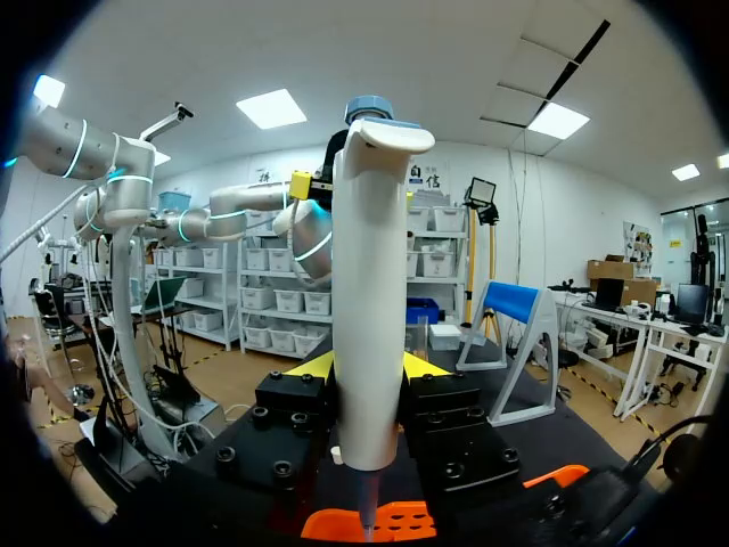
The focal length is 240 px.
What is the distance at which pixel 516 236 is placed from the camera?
2.523 metres

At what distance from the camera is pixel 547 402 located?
341 millimetres

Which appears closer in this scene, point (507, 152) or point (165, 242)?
point (165, 242)

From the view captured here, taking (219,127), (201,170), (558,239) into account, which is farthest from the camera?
(201,170)

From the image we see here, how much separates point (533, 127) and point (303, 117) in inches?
100.19

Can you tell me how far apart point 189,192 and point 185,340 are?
7.968 ft

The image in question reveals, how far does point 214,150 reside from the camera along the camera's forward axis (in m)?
2.660

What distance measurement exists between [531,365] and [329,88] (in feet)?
11.431

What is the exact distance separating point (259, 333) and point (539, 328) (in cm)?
250.7

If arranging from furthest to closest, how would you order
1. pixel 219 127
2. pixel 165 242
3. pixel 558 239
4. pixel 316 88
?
pixel 558 239
pixel 219 127
pixel 316 88
pixel 165 242

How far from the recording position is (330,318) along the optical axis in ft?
7.508

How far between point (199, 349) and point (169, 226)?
231.7cm

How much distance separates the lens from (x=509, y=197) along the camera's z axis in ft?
8.300

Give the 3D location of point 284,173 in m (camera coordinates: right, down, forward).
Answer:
(-1.129, -1.233, 2.883)

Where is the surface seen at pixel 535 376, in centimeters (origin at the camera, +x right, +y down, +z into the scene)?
(165.4, 109.1, 178.0)

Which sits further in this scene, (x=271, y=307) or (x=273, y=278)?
(x=273, y=278)

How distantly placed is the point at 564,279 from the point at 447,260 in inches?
76.25

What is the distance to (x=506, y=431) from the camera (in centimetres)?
31.6

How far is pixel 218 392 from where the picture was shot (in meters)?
1.471

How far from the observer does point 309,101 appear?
192.2 centimetres

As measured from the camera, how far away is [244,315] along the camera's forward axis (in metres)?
2.575

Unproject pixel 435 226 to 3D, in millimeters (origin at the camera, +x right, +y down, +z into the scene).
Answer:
(611, -375, 2142)
